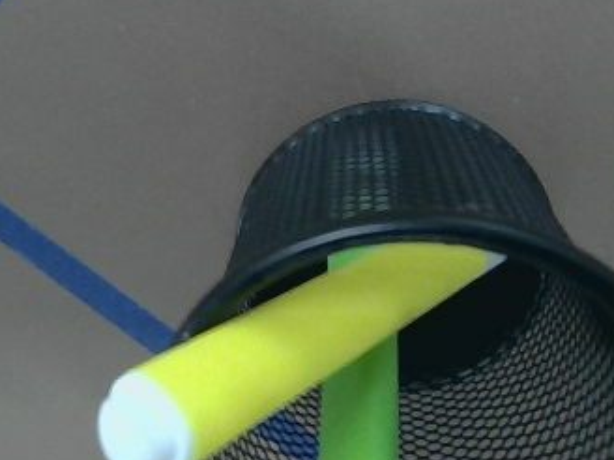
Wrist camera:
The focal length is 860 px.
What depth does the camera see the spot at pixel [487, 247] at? about 13.5 centimetres
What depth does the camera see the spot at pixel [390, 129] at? about 19.8 centimetres
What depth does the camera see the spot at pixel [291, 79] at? about 21.7 centimetres
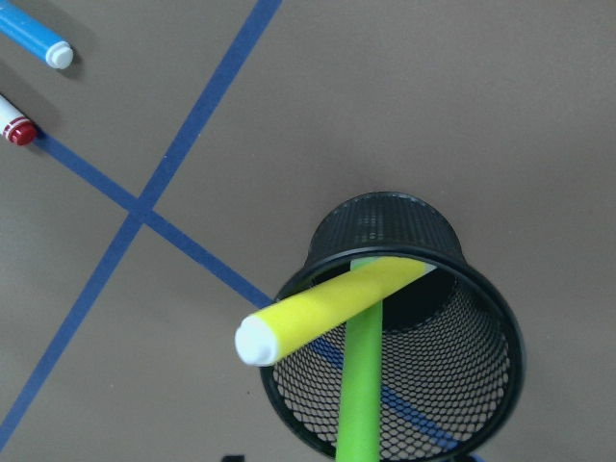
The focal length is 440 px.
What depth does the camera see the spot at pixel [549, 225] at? about 22.2 centimetres
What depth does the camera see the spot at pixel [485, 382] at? about 17.4 centimetres
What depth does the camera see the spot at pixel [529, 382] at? about 24.7 centimetres
